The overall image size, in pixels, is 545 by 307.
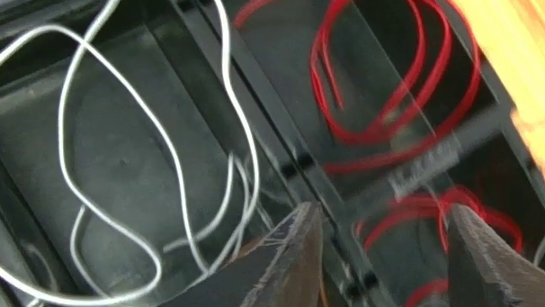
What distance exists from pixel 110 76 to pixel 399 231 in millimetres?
190

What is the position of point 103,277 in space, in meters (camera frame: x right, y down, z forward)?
(-0.085, 0.064, 0.324)

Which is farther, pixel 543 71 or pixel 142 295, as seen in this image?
pixel 543 71

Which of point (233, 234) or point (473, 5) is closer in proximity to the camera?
point (233, 234)

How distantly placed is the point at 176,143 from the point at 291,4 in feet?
0.36

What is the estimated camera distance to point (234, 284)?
9.4 cm

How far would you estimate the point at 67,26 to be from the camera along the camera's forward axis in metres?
0.31

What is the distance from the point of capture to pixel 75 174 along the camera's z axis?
0.33 metres

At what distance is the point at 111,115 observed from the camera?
1.114 ft

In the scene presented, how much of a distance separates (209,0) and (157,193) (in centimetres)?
11.3

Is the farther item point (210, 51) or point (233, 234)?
point (233, 234)

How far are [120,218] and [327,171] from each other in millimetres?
117

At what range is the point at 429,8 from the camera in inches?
11.98

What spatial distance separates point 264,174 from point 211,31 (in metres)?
0.07

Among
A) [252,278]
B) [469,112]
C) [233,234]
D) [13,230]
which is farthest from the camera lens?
[233,234]

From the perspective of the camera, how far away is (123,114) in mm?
341

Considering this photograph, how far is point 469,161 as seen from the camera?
1.111ft

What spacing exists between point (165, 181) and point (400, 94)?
150 mm

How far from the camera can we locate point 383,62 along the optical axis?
14.62 inches

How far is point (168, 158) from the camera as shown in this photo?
34.1 cm

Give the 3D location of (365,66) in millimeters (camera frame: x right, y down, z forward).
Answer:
(60, -56, 369)

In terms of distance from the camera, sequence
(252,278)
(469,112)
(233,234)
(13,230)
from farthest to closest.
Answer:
(233,234) > (469,112) > (13,230) > (252,278)

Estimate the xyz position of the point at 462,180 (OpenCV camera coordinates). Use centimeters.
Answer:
(12.0, 1.7, 35.5)
